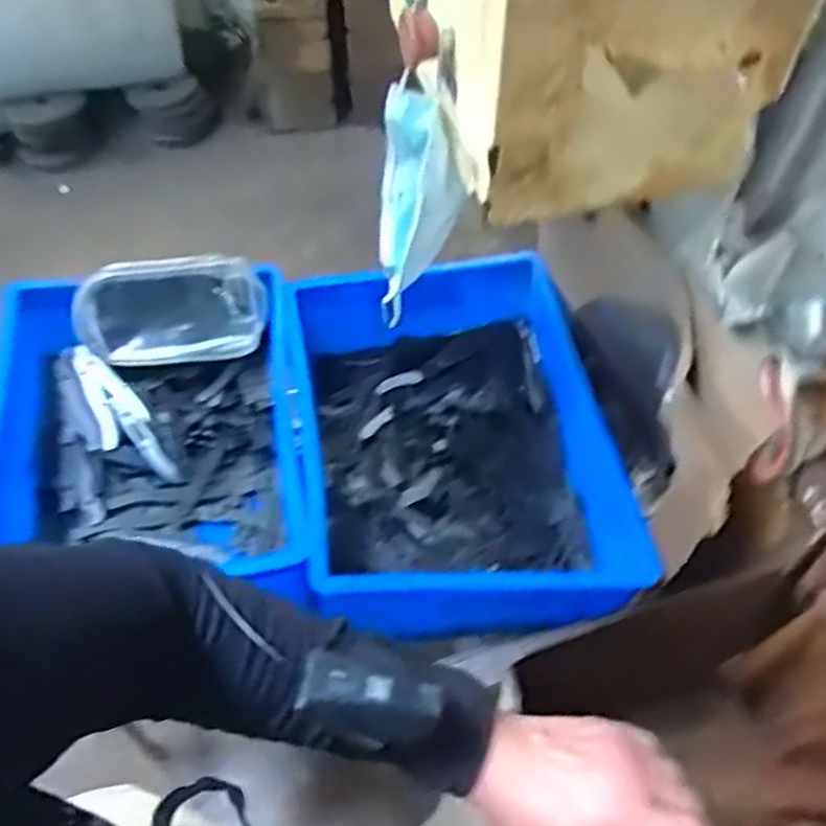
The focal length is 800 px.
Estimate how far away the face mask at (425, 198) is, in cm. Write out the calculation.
Edges: (406, 76), (394, 327)
Actual size across the view ≈ 20.4 cm
Apparent size = √((406 - 394)² + (327 - 76)²) = 251 px
Distance = focal length × actual size / apparent size = 800 × 20.4 / 251 = 65.0 cm
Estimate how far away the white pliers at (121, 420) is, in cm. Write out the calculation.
Edges: (86, 347), (162, 479)
Actual size across the view ≈ 16.8 cm
Apparent size = √((162 - 86)² + (479 - 347)²) = 152 px
Distance = focal length × actual size / apparent size = 800 × 16.8 / 152 = 88.4 cm
